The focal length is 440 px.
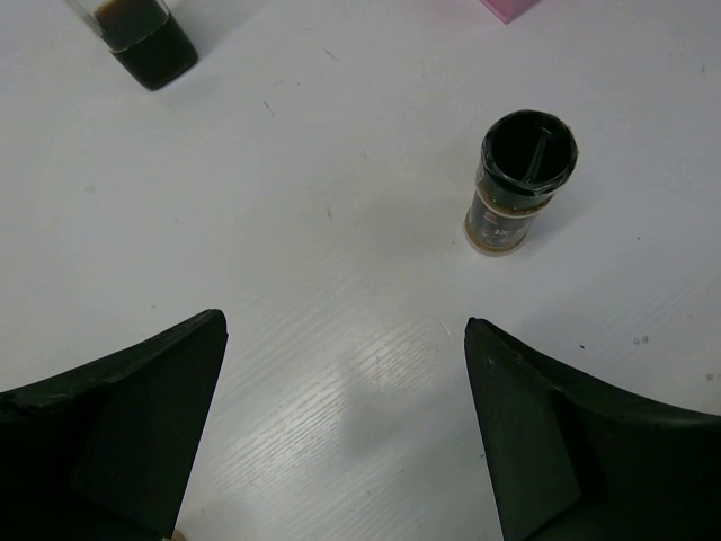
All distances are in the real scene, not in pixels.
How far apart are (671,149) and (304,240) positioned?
0.827 feet

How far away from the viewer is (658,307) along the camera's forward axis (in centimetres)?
26.6

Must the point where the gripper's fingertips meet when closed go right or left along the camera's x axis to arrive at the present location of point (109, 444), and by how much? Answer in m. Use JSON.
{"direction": "left", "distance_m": 0.042}

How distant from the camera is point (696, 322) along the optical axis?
262 millimetres

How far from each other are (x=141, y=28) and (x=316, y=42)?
0.127 meters

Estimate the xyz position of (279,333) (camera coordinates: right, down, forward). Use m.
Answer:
(-0.054, 0.039, 0.294)

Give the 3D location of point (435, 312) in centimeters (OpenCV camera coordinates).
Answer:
(4.8, 2.4, 28.4)

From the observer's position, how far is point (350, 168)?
31.6cm

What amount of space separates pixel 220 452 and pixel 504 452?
0.224 metres

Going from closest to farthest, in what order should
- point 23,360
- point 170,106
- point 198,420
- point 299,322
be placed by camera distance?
point 198,420, point 299,322, point 23,360, point 170,106

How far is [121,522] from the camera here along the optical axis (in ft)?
0.290

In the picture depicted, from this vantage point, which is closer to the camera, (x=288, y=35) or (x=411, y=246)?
(x=411, y=246)

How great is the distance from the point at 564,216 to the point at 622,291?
0.058m

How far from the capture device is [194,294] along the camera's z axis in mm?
309

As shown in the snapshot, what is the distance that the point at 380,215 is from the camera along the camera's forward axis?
0.305 m

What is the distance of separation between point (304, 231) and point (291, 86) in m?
0.120

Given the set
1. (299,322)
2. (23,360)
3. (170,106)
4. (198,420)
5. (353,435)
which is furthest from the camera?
(170,106)

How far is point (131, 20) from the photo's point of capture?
31.7 centimetres

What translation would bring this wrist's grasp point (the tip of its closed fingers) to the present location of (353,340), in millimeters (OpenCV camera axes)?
(1, 26, 137)

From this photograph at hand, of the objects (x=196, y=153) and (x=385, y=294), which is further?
(x=196, y=153)

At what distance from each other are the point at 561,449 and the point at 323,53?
34.1 cm

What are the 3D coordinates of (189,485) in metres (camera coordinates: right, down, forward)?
(-0.108, 0.133, 0.278)

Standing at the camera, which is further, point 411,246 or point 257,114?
point 257,114

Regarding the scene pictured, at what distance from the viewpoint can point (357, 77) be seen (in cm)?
33.4

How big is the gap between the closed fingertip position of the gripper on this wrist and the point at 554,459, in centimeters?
8.2

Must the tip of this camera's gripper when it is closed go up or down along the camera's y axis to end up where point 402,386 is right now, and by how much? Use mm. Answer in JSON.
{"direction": "down", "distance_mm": 53}

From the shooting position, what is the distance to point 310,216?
31.2 cm
